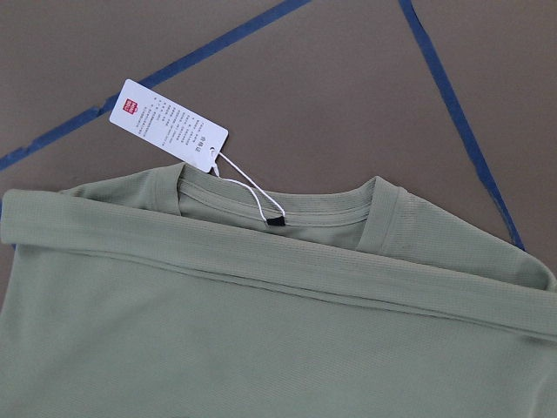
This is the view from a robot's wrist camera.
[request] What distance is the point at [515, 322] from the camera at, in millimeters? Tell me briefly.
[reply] About 316 mm from the camera.
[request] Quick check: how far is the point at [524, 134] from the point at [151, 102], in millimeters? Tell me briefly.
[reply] It comes to 300 mm.
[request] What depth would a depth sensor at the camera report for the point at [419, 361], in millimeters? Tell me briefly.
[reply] Estimated at 332 mm.
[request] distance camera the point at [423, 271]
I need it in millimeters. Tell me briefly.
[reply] I'd say 321 mm.
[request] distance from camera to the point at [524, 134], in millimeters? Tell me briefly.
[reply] It's 313 mm away.
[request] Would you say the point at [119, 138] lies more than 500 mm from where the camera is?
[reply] no
